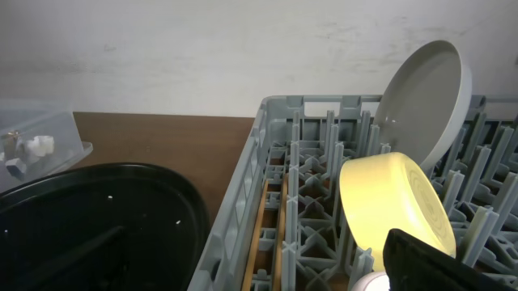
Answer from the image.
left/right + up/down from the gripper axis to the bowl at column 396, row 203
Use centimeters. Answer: The in-plane displacement from the gripper axis to the bowl at column 396, row 203 amounts to 10.4 cm to the right and 5.0 cm down.
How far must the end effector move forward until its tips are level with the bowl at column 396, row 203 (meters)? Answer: Approximately 0.088 m.
